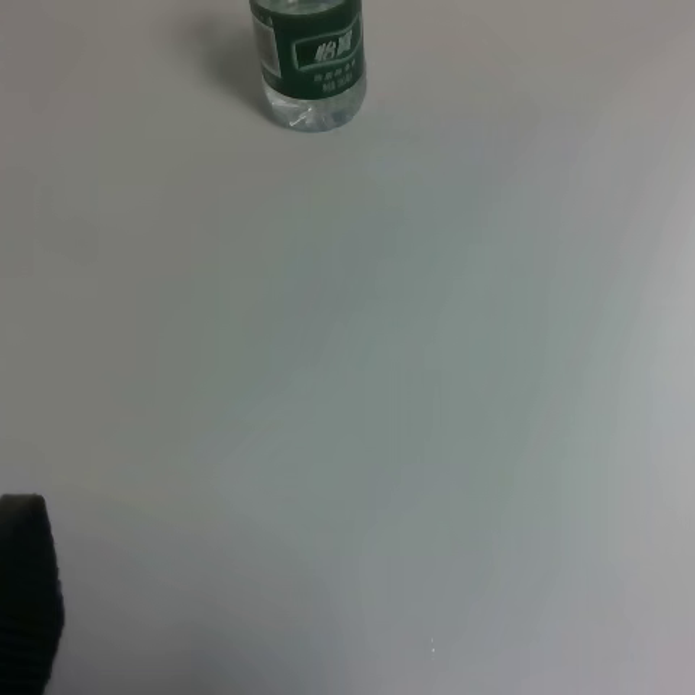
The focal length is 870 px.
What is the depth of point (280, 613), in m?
0.331
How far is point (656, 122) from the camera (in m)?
0.488
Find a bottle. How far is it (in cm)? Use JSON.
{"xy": [307, 57], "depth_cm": 45.7}
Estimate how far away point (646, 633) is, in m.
0.323
